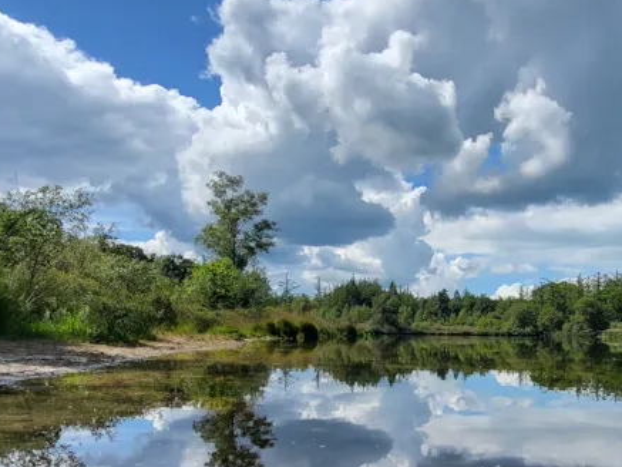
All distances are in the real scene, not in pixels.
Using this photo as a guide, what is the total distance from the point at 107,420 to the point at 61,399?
9.26ft

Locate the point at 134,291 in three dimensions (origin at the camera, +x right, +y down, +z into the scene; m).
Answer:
(-9.22, 3.44, 32.75)

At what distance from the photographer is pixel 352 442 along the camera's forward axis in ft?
28.4

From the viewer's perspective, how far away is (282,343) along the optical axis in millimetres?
42586

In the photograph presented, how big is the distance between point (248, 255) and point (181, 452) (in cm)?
4693

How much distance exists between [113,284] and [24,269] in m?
4.02

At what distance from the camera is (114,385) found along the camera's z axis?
15.3 meters

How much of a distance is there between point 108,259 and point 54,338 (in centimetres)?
714

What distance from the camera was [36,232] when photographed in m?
27.8

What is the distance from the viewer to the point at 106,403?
475 inches

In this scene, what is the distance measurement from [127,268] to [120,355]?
9.44 m

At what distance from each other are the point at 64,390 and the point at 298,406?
548 cm

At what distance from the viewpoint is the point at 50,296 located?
28089mm

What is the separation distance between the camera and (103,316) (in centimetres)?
2849

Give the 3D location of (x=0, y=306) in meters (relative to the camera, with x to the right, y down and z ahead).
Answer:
(-11.77, 3.12, 24.10)

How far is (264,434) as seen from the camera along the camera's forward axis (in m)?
9.12

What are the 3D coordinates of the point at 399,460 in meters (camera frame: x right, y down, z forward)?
(1.20, 3.10, 7.46)

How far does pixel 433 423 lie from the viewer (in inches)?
410
